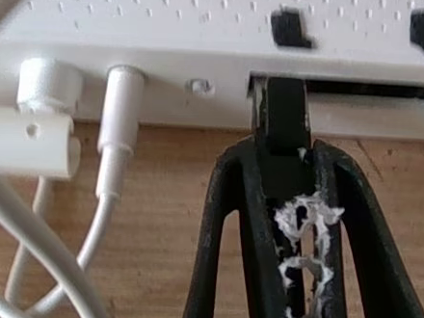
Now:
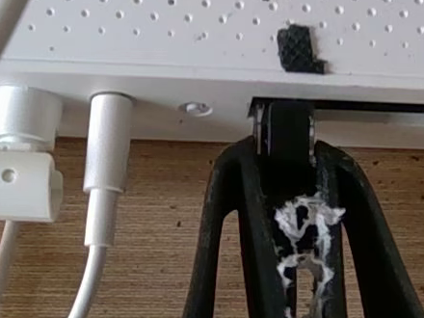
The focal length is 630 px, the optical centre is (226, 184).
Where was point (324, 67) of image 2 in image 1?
[311, 44]
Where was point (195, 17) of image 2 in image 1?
[200, 1]
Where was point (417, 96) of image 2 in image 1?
[396, 73]
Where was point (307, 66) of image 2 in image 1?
[297, 42]
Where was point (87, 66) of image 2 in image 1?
[106, 40]
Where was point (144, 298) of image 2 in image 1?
[149, 262]
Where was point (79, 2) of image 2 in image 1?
out of view
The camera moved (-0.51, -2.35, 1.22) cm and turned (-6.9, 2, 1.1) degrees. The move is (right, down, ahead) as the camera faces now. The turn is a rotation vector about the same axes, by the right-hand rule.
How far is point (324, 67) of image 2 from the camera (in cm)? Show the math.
Match in image 1: (311, 44)
Lens distortion: small
With the camera's turn undone = (311, 44) rotated by (6.9, -2, -1.1) degrees = (288, -39)
Shift in y = -39 - 67 = -106 px
Pixels from centre = -39 - 184 = -223 px
Depth = (focal length * move down - pixels from centre * move ahead) / shift = (630 * (-2.35) - (-223) * 1.22) / (-106) = (-1480.5 - (-272.06)) / (-106) = -1208.44 / (-106) = 11.4 cm
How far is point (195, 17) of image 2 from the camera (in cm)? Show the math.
Match in image 1: (200, 1)
Lens distortion: small
With the camera's turn undone = (200, 1) rotated by (6.9, -2, -1.1) degrees = (172, -84)
Shift in y = -84 - 17 = -101 px
Pixels from centre = -84 - 184 = -268 px
Depth = (focal length * move down - pixels from centre * move ahead) / shift = (630 * (-2.35) - (-268) * 1.22) / (-101) = (-1480.5 - (-326.96)) / (-101) = -1153.54 / (-101) = 11.4 cm
